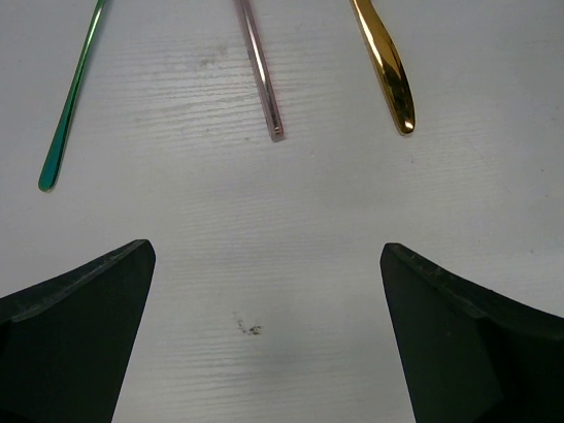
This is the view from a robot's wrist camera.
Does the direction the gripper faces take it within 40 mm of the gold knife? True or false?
False.
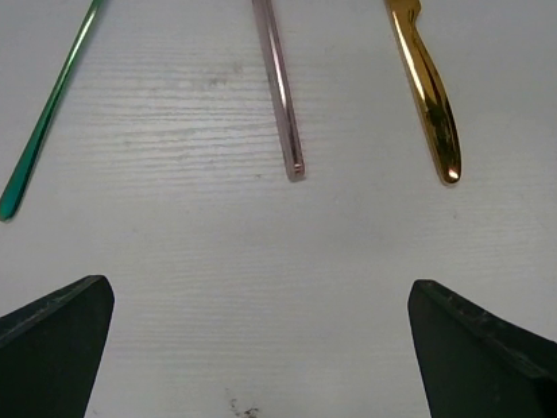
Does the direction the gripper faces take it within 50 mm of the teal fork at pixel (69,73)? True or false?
False.
